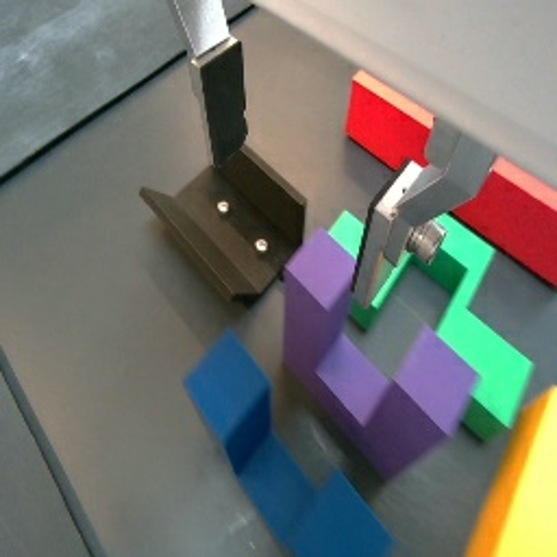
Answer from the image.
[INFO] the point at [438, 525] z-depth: 22 cm.
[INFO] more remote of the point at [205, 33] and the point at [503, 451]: The point at [503, 451].
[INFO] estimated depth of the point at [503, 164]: 28 cm.
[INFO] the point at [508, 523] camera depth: 19 cm.
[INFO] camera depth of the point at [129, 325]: 28 cm.
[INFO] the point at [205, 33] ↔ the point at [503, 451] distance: 27 cm.
